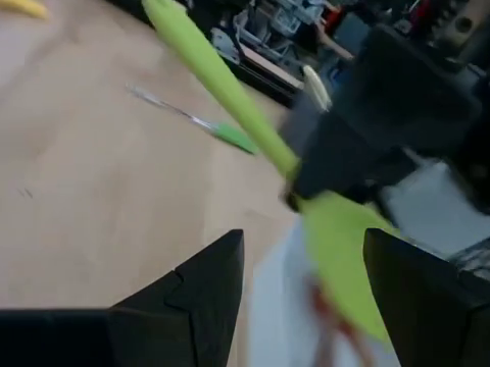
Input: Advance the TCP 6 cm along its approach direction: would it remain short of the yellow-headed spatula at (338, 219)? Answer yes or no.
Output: No
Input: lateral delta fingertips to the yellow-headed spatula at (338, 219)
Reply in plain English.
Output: From here, 1.8 cm right.
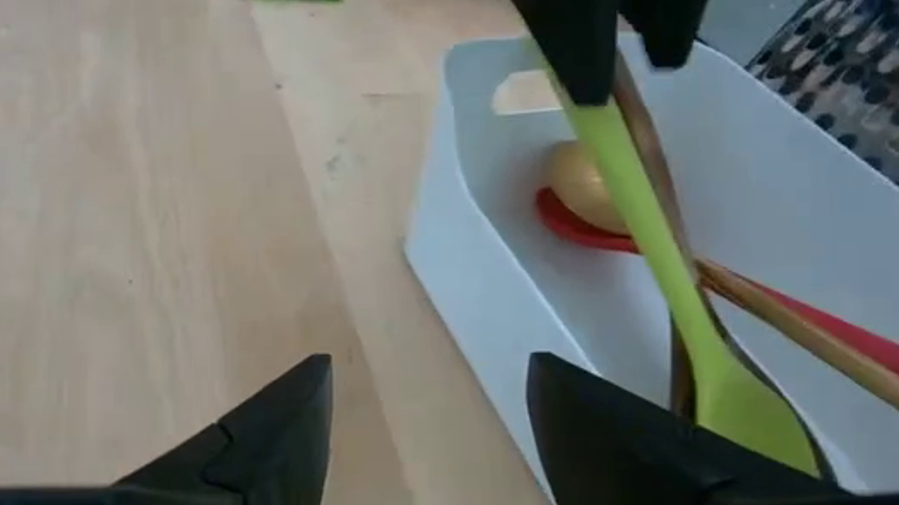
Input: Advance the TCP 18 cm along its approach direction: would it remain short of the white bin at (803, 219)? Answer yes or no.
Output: No
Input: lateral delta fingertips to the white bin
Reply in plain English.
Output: From here, 15.0 cm right.
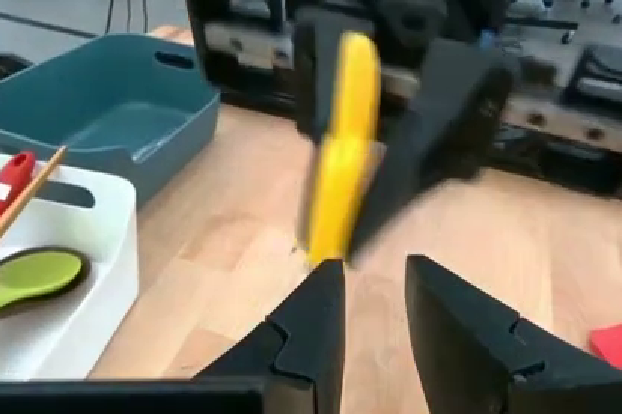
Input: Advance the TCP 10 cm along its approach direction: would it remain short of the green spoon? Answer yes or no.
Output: Yes
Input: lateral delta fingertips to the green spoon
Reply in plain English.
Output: From here, 19.5 cm left.
